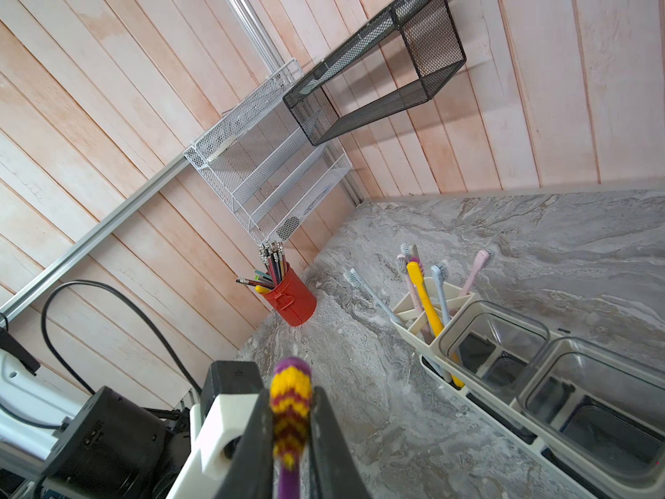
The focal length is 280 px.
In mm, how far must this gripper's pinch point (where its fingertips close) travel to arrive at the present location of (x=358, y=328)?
481

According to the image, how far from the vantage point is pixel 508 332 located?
325mm

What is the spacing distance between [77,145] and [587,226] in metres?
0.928

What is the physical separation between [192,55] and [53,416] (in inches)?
28.30

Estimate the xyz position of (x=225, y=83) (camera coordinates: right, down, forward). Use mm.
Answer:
(-282, -402, 686)

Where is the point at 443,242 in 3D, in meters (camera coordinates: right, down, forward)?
(0.216, -0.013, 0.597)

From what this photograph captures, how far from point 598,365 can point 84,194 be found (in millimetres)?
825

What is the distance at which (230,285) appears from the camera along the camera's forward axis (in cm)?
74.6

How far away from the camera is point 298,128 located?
75.8 cm

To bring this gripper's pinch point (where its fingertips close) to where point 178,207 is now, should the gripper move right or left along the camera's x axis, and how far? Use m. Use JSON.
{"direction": "left", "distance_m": 0.374}

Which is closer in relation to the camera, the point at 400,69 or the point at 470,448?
the point at 470,448

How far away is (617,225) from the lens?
44.0 cm

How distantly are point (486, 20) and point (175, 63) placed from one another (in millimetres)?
634

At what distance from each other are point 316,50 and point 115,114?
1.641 ft

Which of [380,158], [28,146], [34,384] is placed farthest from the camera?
[380,158]

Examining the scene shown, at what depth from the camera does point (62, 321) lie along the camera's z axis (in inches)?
20.96

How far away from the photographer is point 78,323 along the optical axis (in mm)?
551

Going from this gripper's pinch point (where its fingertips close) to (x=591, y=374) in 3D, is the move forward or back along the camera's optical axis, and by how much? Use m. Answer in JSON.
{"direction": "forward", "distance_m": 0.163}

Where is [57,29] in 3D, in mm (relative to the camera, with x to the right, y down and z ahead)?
(-555, -415, 481)

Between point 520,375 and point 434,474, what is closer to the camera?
point 520,375

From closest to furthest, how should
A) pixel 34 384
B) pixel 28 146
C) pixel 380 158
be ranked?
pixel 34 384 < pixel 28 146 < pixel 380 158

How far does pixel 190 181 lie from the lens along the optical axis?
0.656 meters

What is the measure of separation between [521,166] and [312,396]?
64.9 cm

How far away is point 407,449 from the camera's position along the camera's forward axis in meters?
0.377

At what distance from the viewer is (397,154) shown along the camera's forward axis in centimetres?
77.0

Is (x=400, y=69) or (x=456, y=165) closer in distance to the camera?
(x=400, y=69)

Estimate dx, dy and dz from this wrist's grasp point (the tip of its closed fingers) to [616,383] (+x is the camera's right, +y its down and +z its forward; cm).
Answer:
(23.5, 4.9, 16.3)
